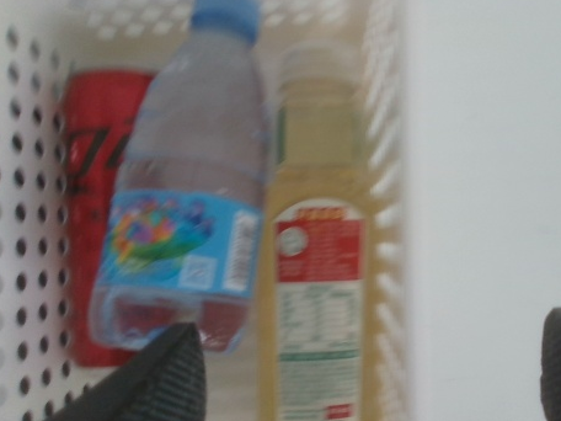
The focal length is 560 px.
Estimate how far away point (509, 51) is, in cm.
34.4
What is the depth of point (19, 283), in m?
0.26
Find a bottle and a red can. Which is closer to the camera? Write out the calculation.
Bottle: at (180, 250), depth ≈ 22.2 cm
Red can: at (103, 97), depth ≈ 26.7 cm
Depths: 22.2 < 26.7
Answer: bottle
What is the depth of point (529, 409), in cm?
33.0
